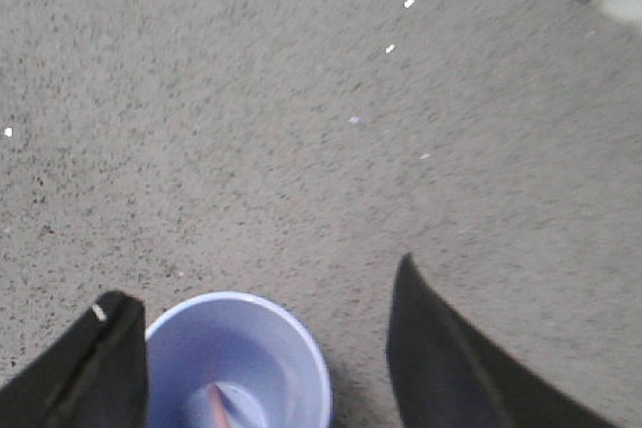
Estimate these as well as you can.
[request] how far forward along the approach axis is the blue cup relative to the finger tips
Give it in centimeters. No need to be exact. Digits only.
[reply] 15
[request] Need to align with the blue cup: what's my horizontal and vertical correction in centimeters? No need to be exact.
[reply] left 1, then down 11
